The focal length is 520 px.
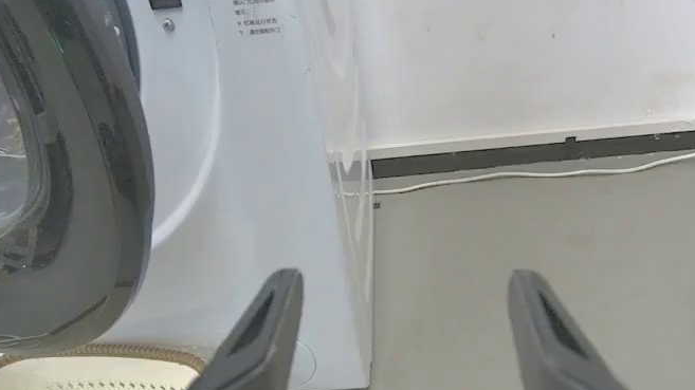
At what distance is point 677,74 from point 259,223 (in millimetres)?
870

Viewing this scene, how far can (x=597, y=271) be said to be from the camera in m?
0.771

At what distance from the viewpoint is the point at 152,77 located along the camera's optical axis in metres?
0.437

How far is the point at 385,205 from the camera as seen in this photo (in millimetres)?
1006

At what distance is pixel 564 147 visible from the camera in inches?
40.02

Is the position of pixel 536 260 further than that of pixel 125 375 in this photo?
Yes

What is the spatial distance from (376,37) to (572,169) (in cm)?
45.8

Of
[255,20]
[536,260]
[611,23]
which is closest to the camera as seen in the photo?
[255,20]

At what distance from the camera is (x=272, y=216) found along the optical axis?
480mm

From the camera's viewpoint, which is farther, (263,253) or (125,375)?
(125,375)

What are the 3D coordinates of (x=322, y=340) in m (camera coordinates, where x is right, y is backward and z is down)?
(-0.029, -0.570, 0.163)

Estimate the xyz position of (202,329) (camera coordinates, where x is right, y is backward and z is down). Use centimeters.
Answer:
(-15.9, -56.9, 14.8)

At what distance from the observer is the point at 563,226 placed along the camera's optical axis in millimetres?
873

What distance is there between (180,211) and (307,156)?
0.137 metres

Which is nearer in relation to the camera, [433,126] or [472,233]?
[472,233]

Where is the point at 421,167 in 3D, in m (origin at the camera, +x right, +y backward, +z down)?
(0.152, -1.065, -0.055)

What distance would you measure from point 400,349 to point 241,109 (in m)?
0.424

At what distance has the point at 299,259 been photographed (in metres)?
0.506

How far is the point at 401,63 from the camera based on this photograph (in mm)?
965

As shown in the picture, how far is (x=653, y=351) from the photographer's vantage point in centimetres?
63.0

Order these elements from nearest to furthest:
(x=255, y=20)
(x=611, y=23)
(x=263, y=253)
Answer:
(x=255, y=20)
(x=263, y=253)
(x=611, y=23)

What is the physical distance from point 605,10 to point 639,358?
598 millimetres

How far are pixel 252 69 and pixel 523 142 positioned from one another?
0.737m
